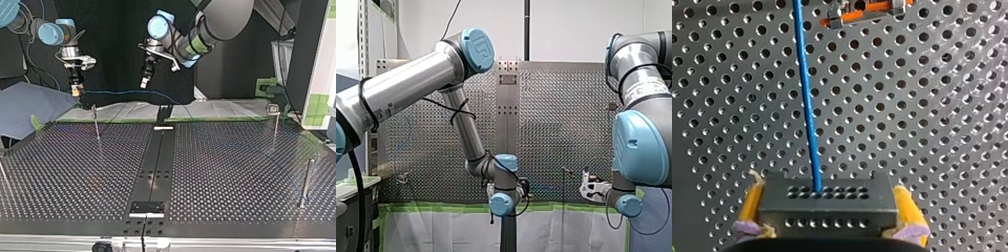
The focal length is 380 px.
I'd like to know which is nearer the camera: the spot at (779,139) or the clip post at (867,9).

That would be the clip post at (867,9).

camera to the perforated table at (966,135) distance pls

It's about 37.3 centimetres away.

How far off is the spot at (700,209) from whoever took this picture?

I'd estimate 39.9 centimetres.

